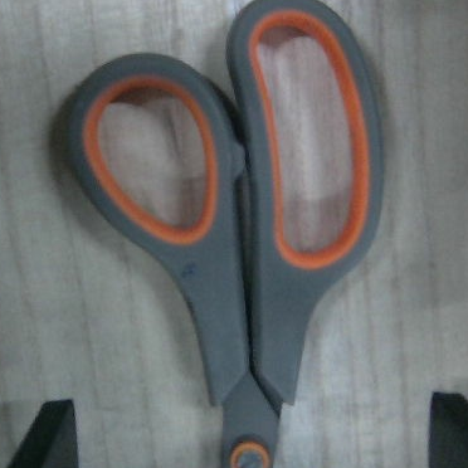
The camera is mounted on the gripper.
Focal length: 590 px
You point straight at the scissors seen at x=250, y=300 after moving 0.1 centimeters to the right and 3.1 centimeters up.
